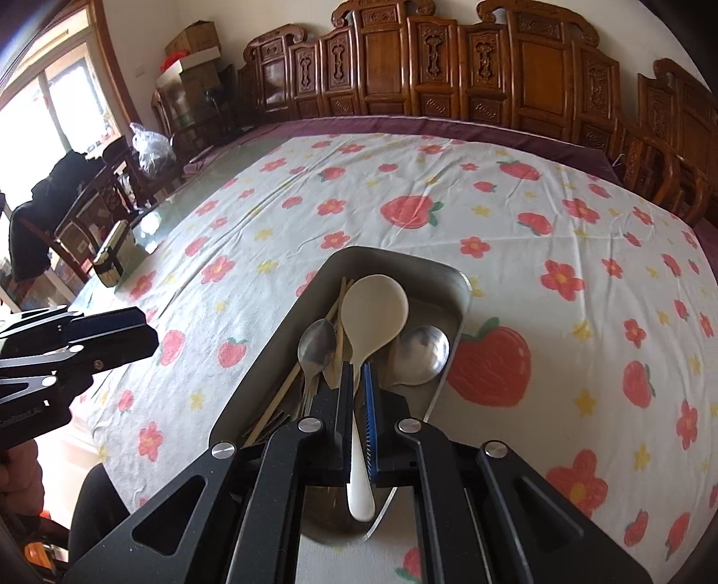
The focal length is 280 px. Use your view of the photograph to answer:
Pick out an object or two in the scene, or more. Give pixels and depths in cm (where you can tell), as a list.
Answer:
- rectangular steel tray (453, 333)
- cream plastic spoon (375, 310): 22.2 cm

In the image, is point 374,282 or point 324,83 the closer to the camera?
point 374,282

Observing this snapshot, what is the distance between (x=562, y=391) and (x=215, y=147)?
1759 mm

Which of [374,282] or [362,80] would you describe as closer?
[374,282]

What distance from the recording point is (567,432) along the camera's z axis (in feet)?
0.500

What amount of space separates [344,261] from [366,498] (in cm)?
18.7

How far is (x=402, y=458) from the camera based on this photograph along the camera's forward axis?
0.226ft

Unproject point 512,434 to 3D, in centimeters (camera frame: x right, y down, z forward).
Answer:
(11.6, 9.8, 16.6)

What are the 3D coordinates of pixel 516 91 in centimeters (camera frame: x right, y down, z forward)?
(62.7, -83.4, 71.0)

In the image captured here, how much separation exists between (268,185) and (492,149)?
0.458 m

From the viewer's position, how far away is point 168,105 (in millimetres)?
1103

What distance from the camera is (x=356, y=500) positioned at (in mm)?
124

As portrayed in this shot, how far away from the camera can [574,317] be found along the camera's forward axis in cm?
21.0

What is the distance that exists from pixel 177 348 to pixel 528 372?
14.29 inches

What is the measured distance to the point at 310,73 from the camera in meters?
1.082

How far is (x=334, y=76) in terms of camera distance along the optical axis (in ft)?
3.421

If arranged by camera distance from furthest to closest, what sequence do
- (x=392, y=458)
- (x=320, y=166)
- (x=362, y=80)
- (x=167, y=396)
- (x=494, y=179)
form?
(x=362, y=80), (x=320, y=166), (x=494, y=179), (x=167, y=396), (x=392, y=458)

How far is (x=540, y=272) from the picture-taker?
250 millimetres
